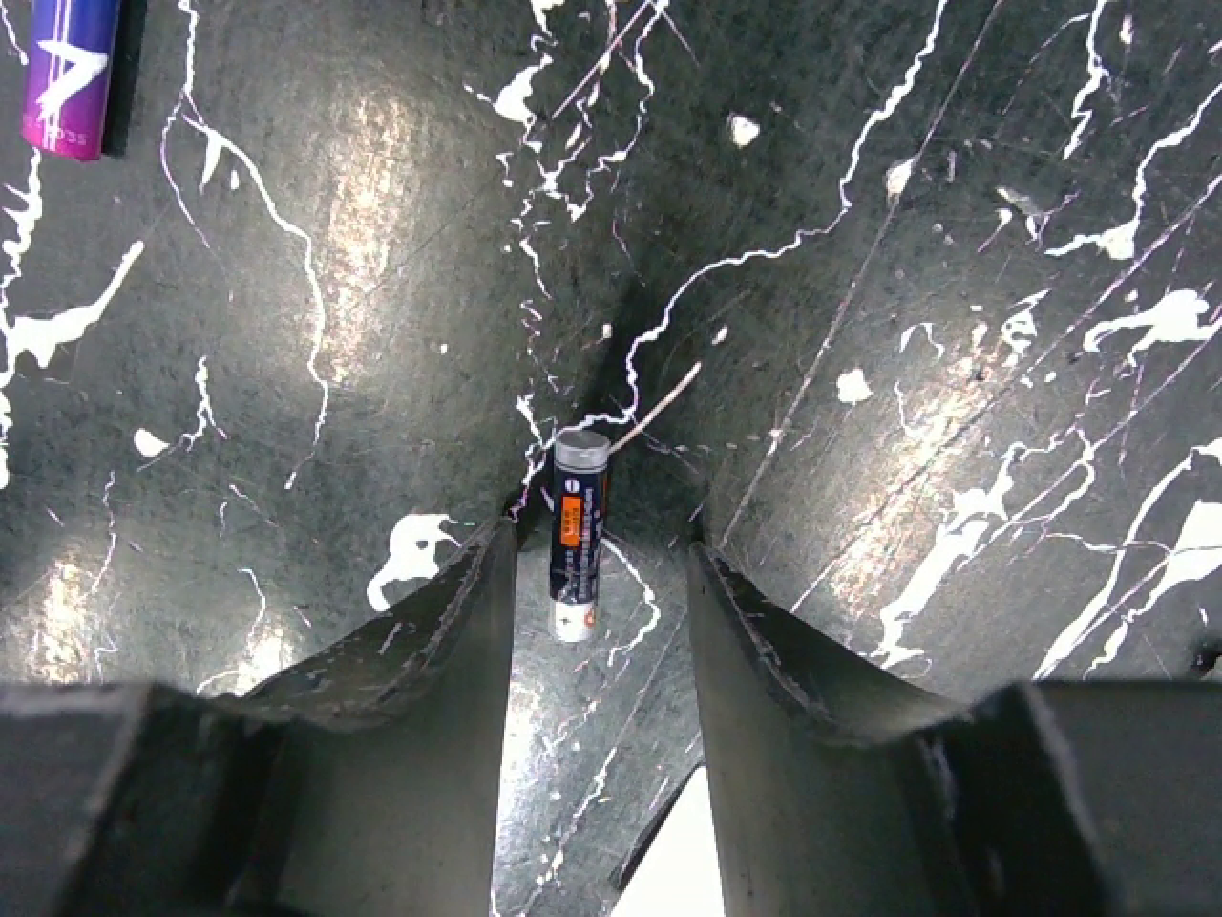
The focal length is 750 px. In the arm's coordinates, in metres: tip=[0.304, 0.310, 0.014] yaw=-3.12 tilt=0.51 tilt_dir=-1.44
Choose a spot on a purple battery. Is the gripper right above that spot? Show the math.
Purple battery: at (48, 115)
Where the gripper would land: (610, 555)
Error right in the image: about -0.085 m
Error up in the image: about 0.082 m
Image right, in the arm's axes = (cos(yaw), sin(yaw)) = (cos(-3.12), sin(-3.12)) = (-1.000, -0.022)
Image up, in the arm's axes = (-sin(yaw), cos(yaw)) = (0.022, -1.000)
Move = error right * image right + error up * image up = -0.085 * (-1.000, -0.022) + 0.082 * (0.022, -1.000) = (0.087, -0.080) m
Target = tip + move = (0.304, 0.310) + (0.087, -0.080) = (0.391, 0.230) m
Distance to move = sqrt(0.087^2 + (-0.080)^2) = 0.118 m
Lined up (within 0.02 m)? 0.118 >= 0.02, so no
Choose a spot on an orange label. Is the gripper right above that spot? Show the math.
Orange label: at (569, 507)
Where the gripper would land: (610, 555)
Error right in the image: about -0.007 m
Error up in the image: about 0.015 m
Image right, in the arm's axes = (cos(yaw), sin(yaw)) = (cos(-3.12), sin(-3.12)) = (-1.000, -0.022)
Image up, in the arm's axes = (-sin(yaw), cos(yaw)) = (0.022, -1.000)
Move = error right * image right + error up * image up = -0.007 * (-1.000, -0.022) + 0.015 * (0.022, -1.000) = (0.007, -0.015) m
Target = tip + move = (0.304, 0.310) + (0.007, -0.015) = (0.311, 0.295) m
Distance to move = sqrt(0.007^2 + (-0.015)^2) = 0.017 m
Lined up (within 0.02 m)? 0.017 < 0.02, so yes
